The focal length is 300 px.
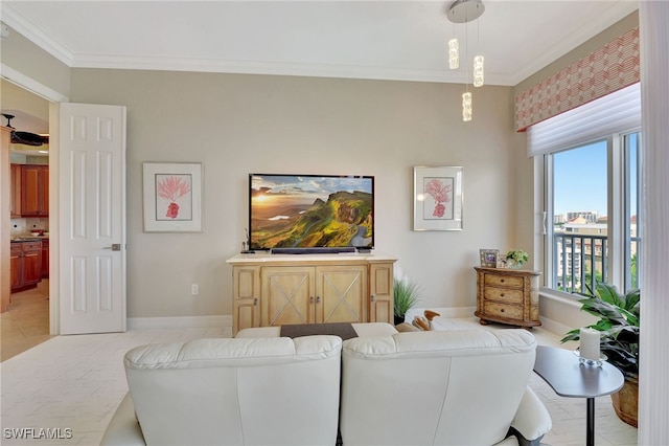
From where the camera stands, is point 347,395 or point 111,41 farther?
point 111,41

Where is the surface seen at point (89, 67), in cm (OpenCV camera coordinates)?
(-268, -170, 333)

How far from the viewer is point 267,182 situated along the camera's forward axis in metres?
3.47

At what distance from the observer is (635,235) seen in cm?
260

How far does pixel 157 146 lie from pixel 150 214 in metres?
0.77

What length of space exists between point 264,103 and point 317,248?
1.79 meters

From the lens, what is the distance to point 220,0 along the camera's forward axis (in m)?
2.44

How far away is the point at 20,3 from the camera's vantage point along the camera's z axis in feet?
8.29

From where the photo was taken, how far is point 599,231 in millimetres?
2893

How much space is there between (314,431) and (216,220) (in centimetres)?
287

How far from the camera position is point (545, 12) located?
259 centimetres

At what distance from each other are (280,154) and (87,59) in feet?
7.48

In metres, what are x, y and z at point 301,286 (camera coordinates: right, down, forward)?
(-0.32, 0.62, 2.97)

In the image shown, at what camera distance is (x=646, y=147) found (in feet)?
3.56

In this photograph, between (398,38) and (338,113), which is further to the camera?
(338,113)

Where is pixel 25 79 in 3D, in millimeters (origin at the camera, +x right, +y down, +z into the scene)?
(-2837, -1320, 2791)

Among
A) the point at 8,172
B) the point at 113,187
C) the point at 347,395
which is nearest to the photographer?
the point at 347,395

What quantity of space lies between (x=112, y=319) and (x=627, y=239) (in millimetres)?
5063

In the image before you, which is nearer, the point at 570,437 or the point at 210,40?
the point at 570,437

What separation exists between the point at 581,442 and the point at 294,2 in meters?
3.55

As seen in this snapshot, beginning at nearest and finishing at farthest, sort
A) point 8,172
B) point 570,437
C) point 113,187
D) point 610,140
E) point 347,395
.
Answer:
point 347,395 < point 570,437 < point 610,140 < point 113,187 < point 8,172

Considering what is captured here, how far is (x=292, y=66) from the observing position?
3496mm

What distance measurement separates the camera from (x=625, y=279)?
2670 millimetres
